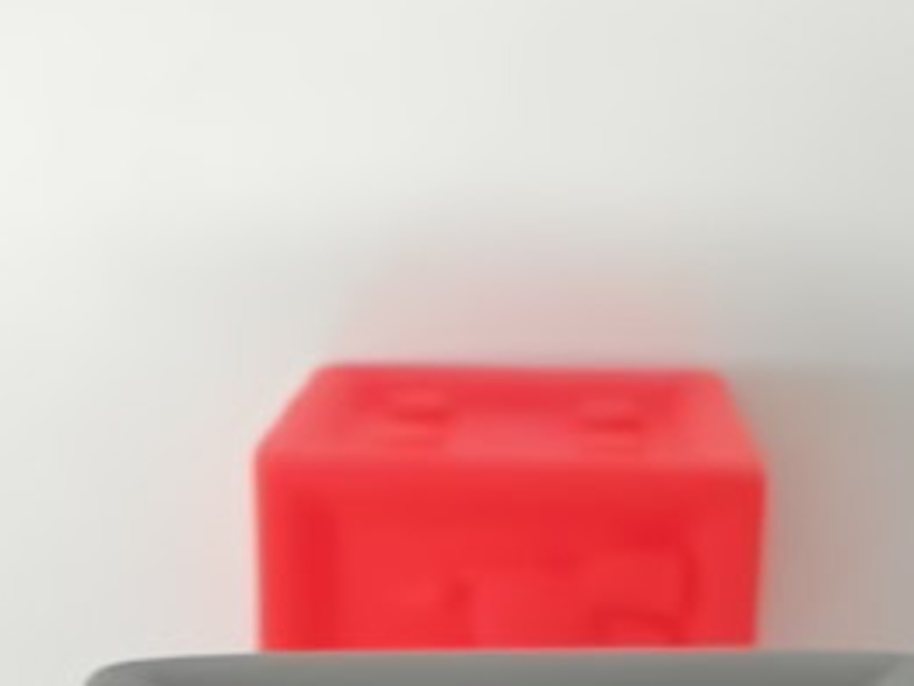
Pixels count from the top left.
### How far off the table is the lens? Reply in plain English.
It's 232 mm up.

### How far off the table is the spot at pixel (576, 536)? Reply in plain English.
Its height is 50 mm.

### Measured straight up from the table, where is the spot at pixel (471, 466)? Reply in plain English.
It's 49 mm up.

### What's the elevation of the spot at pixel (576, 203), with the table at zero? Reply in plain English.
It's 0 mm up.

